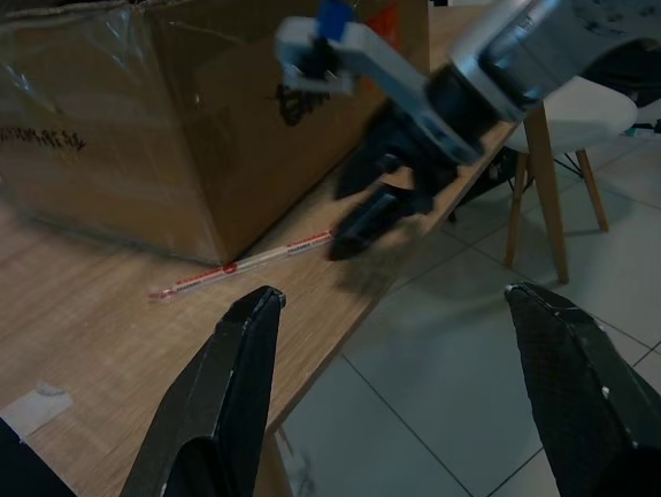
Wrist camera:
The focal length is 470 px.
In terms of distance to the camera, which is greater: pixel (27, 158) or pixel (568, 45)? Pixel (27, 158).
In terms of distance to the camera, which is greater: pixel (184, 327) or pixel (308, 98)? Pixel (308, 98).
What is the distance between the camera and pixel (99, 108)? Approximately 31.6 cm.
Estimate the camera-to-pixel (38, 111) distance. Approximately 35.0 cm.
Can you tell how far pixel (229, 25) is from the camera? Approximately 30.7 cm.
